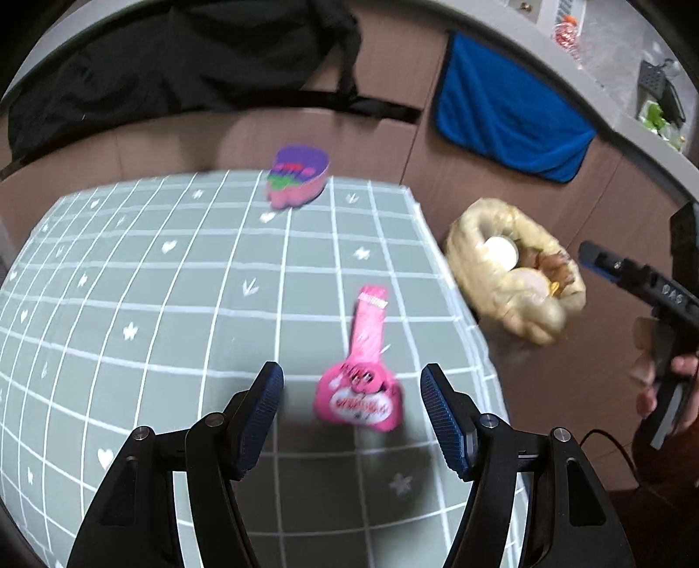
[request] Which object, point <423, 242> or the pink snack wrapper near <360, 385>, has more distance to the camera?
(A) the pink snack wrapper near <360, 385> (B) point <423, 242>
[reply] B
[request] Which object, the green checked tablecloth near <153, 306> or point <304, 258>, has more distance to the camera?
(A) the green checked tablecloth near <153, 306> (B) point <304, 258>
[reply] B
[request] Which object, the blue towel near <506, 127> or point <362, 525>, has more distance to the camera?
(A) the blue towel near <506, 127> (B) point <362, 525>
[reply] A
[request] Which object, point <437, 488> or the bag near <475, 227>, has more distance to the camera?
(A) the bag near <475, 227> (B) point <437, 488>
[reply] A
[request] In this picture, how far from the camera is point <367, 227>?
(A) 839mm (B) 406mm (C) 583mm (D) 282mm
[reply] D
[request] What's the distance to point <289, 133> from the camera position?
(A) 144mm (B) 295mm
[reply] B
